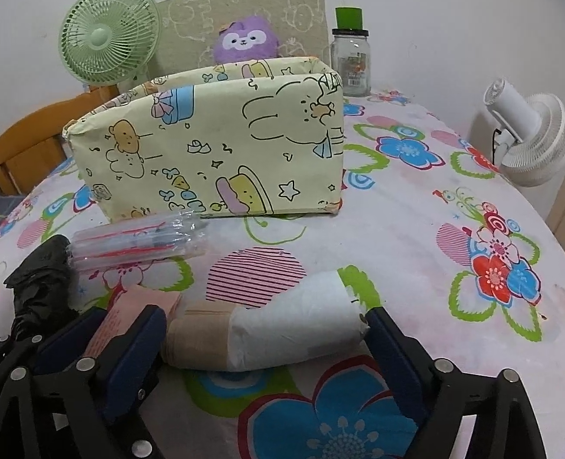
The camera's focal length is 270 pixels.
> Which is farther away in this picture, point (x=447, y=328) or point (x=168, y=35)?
I think point (x=168, y=35).
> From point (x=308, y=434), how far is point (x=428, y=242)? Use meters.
I'd say 0.139 m.
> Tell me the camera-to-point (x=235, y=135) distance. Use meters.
That's 0.147 m.
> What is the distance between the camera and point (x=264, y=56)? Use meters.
Maybe 0.446 m.
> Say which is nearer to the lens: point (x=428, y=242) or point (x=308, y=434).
Looks like point (x=308, y=434).
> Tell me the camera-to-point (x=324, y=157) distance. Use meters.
About 0.158 m.
